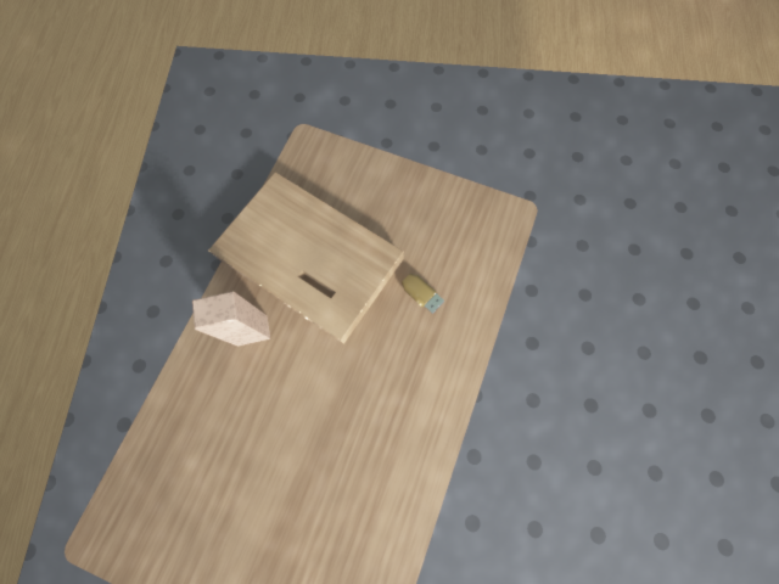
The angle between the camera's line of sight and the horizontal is 74°.
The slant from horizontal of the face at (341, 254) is 0°.
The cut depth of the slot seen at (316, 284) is 1.1 cm.
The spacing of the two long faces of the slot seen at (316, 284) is 0.6 cm.
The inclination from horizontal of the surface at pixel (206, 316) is 0°.
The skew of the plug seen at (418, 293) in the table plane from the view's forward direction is 46°.
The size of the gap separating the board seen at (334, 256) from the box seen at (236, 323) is 1.5 cm.
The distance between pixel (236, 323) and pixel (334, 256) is 9.4 cm.
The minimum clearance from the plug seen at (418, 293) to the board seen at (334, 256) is 1.1 cm.
